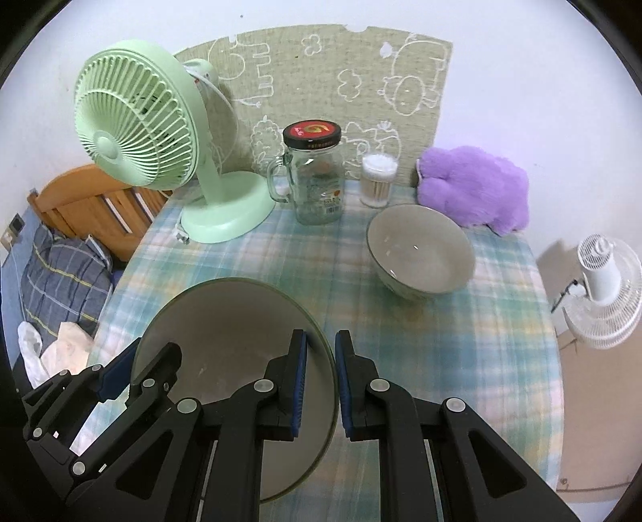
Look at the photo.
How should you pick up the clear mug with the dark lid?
Grip it gently but firmly around the body or by its handle, since it may be breakable.

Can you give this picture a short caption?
Two robot gripper jaws reach over a table with a checked cloth and household items.

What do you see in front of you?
I see a table with a pastel checked cloth holding a green fan, two bowls, a lidded mug, a small white-filled container and a fluffy purple object, with a white fan off to the right and a wooden chair on the left.

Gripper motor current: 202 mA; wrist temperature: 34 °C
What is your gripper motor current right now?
My gripper motor current is 202 mA.

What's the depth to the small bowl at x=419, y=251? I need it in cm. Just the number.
28.9

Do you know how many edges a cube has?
A cube has 12 edges.

